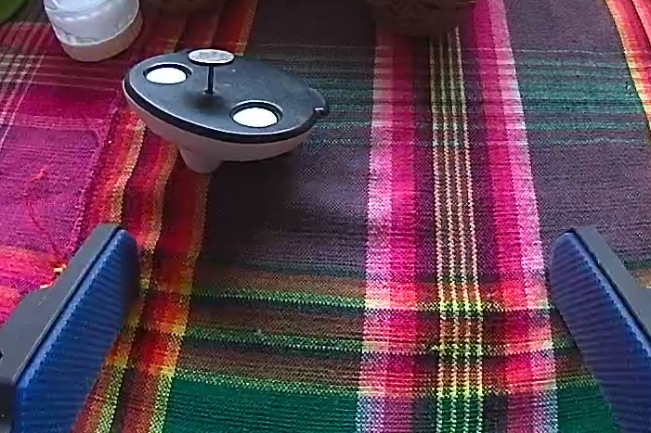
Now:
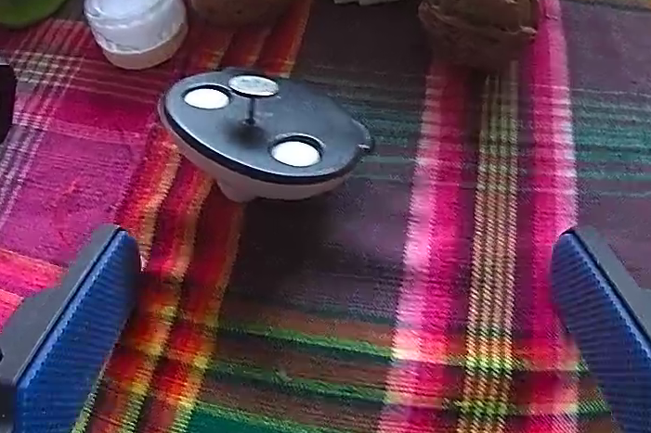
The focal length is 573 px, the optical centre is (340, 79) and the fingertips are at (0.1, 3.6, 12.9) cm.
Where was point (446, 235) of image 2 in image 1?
[405, 190]
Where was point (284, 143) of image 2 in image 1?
[244, 109]
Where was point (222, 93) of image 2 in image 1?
[180, 70]
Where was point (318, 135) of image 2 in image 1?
[276, 101]
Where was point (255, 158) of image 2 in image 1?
[218, 122]
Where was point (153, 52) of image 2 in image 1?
[111, 42]
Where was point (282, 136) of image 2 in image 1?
[242, 103]
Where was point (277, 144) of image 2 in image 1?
[237, 110]
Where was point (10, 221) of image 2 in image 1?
out of view
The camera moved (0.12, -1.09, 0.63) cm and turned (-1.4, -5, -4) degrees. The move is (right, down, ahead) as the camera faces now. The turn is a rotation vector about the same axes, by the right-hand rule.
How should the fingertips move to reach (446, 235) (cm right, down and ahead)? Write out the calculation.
Same point in image 1: (405, 190)
Lens distortion: too large to triangulate
Estimated depth ≈ 12.2 cm
Right of the camera ≈ 2.3 cm
Down from the camera ≈ 3.5 cm
From the fingertips = (right, down, depth) − fingertips = (2.3, 3.5, 12.2) − (0.1, 3.6, 12.9) = (2.2, -0.1, -0.7) cm
If I closed now, would that point be between the fingertips? maybe
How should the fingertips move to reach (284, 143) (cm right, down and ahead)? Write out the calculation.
Same point in image 1: (244, 109)
Lens distortion: small
With the camera's turn undone = (244, 109) rotated by (1.4, 5, 4) degrees = (293, 90)
Parallax in y = 90 − 143 = -53 px
Pixels from centre = 90 − 79 = 11 px
Depth = (focal length × move down − pixels from centre × move ahead) ÷ parallax = (573 × (-1.09) − 11 × 0.63) ÷ (-53) = (-624.57 − 6.93) ÷ (-53) = -631.5 ÷ (-53) = 11.9 cm
Right of the camera = (x − centre x) × depth ÷ focal length = (284 − 340) × 11.9 ÷ 573 = -1.2 cm
Down from the camera = (y − centre y) × depth ÷ focal length = (143 − 79) × 11.9 ÷ 573 = 1.3 cm
From the fingertips = (right, down, depth) − fingertips = (-1.2, 1.3, 11.9) − (0.1, 3.6, 12.9) = (-1.3, -2.3, -1.0) cm
If I closed now, would that point be between the fingertips? no
